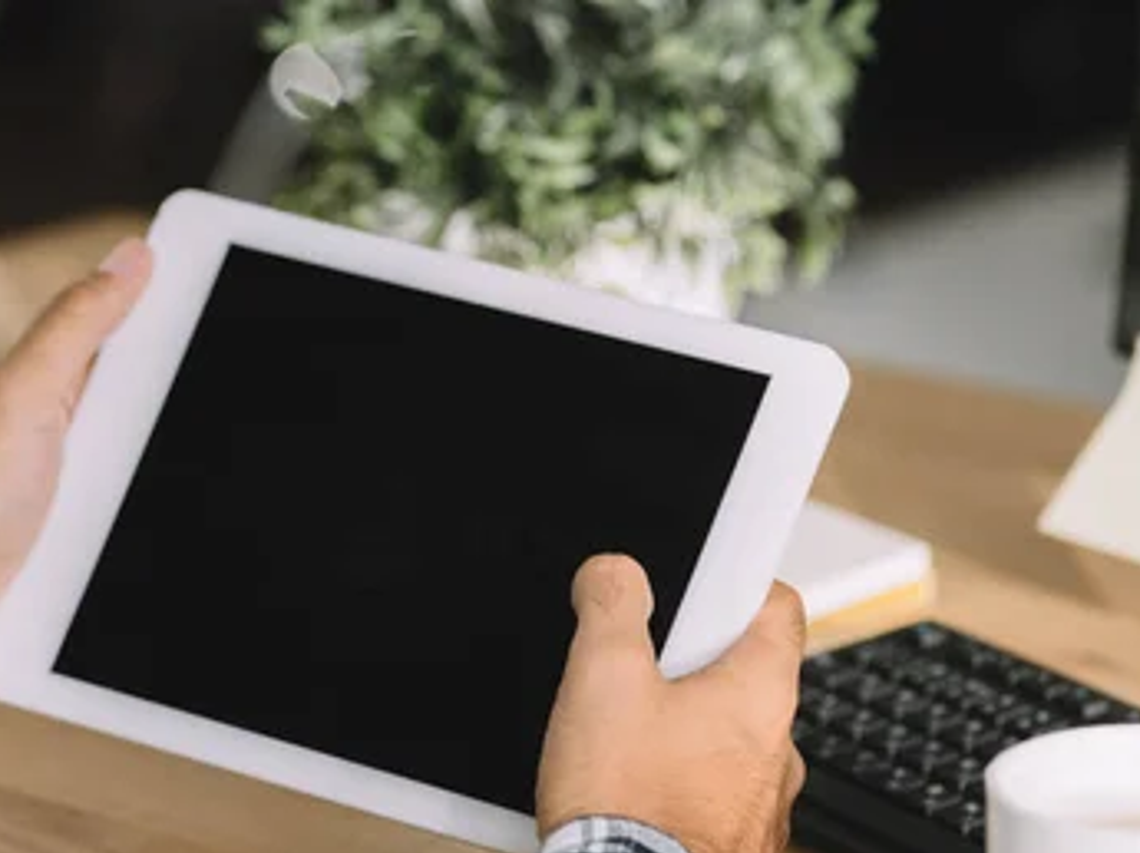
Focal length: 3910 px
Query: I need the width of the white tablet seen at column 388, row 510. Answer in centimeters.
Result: About 23.9 cm across.
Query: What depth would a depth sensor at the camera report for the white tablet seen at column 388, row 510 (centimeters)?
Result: About 110.8 cm.
